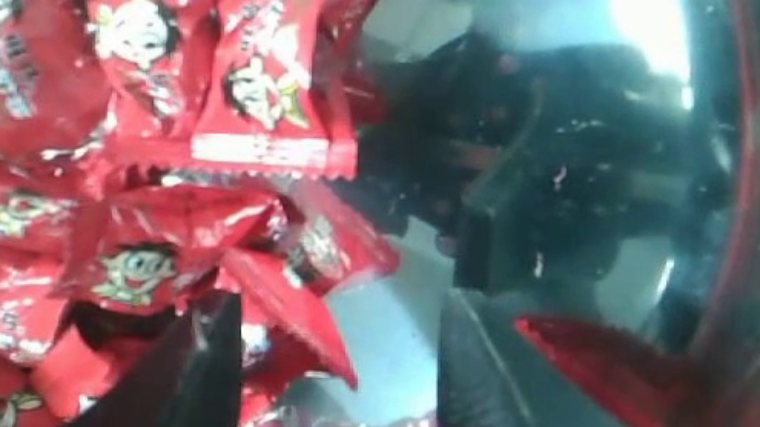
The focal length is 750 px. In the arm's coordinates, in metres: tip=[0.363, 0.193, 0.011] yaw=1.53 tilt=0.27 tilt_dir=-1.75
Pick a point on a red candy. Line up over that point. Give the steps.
Red candy: at (289, 321)
Where the gripper would land: (372, 284)
Error right in the image ~ -0.012 m
Error up in the image ~ -0.002 m
Image right, in the arm's axes = (cos(yaw), sin(yaw)) = (cos(1.53), sin(1.53)) = (0.041, 0.999)
Image up, in the arm's axes = (-sin(yaw), cos(yaw)) = (-0.999, 0.041)
Move = error right * image right + error up * image up = -0.012 * (0.041, 0.999) + (-0.002) * (-0.999, 0.041) = (0.002, -0.012) m
Target = tip + move = (0.363, 0.193) + (0.002, -0.012) = (0.365, 0.181) m
Length of the move = sqrt(0.002**2 + (-0.012)**2) = 0.012 m
Lined up before the move (within 0.02 m)? 0.012 < 0.02, so yes
